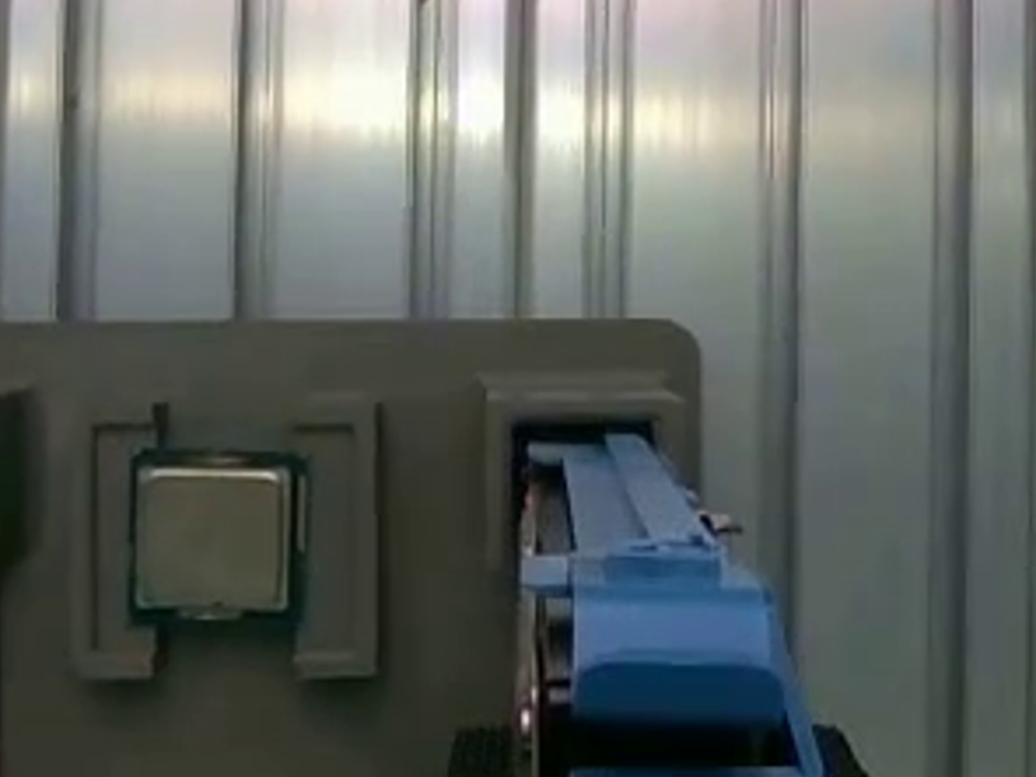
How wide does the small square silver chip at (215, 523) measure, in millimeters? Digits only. 33
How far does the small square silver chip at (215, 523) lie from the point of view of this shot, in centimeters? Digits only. 29.2
